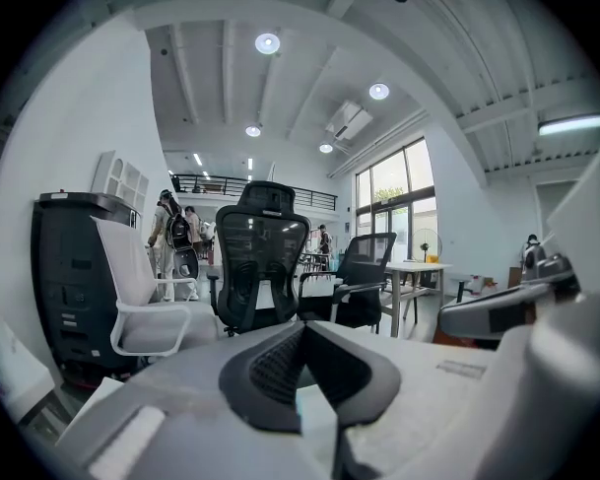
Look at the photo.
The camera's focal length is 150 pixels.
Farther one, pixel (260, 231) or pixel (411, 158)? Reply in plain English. It's pixel (411, 158).
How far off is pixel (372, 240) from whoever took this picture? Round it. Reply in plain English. It's 1.0 m away.
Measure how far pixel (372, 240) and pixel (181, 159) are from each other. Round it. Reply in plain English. Estimated: 7.2 m.
